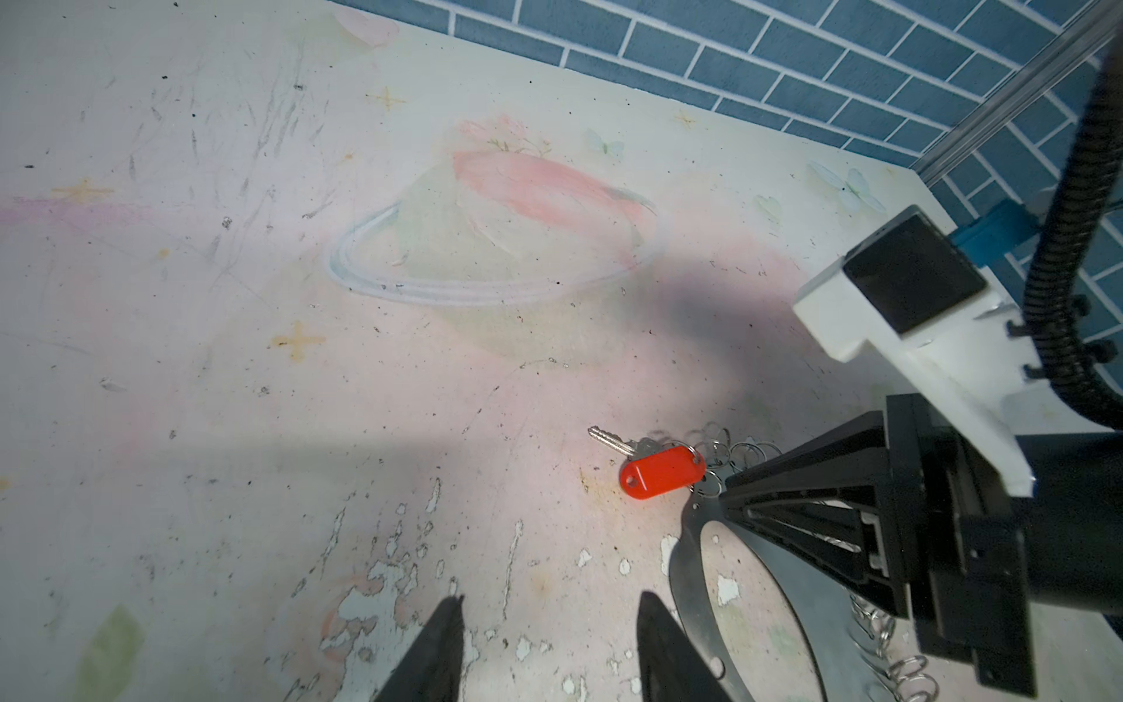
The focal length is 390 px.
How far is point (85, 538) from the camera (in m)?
0.147
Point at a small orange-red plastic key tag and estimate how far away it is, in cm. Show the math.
Location: (657, 474)
Endpoints: (621, 486), (701, 459)
Apparent span = √((701 − 621)² + (486 − 459)²) = 84 px
Physical span ≈ 5.0 cm
Depth = focal length × physical span ÷ apparent span = 390 × 5.0 ÷ 84 = 23.2 cm
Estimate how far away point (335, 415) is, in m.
0.193
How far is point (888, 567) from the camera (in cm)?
14.6
